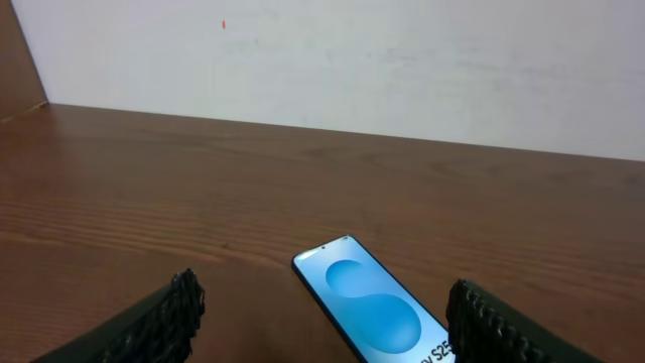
The surface at <221, 146> is at a depth of 52.5 centimetres.
The surface at <474, 321> is at a depth of 8.2 centimetres.
The surface at <271, 62> is at a depth of 55.8 centimetres.
The surface at <8, 194> is at a depth of 37.9 centimetres.
